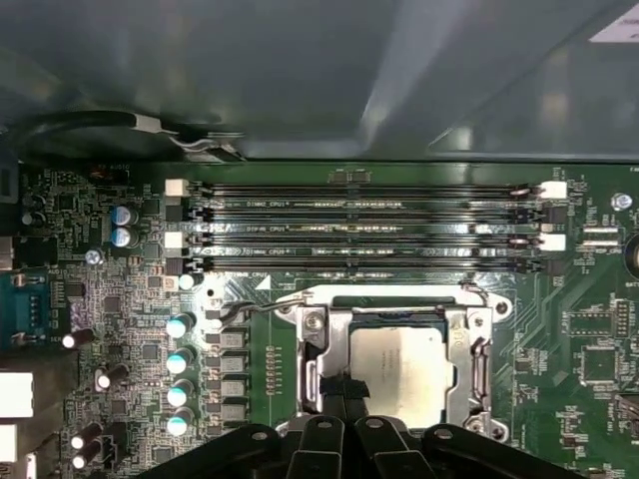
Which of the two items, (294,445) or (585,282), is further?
(585,282)

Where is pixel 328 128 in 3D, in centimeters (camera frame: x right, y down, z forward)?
(0.4, -4.1, 13.8)

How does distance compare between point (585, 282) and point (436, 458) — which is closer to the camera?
point (436, 458)

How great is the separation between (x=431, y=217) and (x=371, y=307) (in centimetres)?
4.7

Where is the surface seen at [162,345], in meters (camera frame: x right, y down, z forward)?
(-0.068, 0.044, 0.173)

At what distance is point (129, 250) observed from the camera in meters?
0.172

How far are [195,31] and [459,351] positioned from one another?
151 mm

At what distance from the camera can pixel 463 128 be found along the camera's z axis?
127 mm

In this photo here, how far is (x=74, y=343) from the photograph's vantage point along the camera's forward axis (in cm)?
16.0

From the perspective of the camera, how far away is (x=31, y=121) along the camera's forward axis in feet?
0.363

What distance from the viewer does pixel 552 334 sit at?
174 millimetres

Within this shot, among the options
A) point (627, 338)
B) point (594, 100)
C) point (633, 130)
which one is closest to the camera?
point (594, 100)

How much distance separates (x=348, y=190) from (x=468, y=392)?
10.1cm

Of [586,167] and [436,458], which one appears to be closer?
[436,458]

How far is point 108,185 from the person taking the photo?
6.71 inches

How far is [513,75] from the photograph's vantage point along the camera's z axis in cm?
8.4

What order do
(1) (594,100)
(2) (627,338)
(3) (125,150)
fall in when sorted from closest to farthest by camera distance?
1. (1) (594,100)
2. (3) (125,150)
3. (2) (627,338)

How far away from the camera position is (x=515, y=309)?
174mm

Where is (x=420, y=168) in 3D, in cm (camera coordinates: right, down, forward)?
(4.4, -3.3, 17.0)

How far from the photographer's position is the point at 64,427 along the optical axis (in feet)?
0.565

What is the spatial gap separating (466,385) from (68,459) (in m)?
0.177

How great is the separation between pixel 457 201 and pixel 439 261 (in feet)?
0.089

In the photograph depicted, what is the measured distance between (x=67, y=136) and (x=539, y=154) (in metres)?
0.178
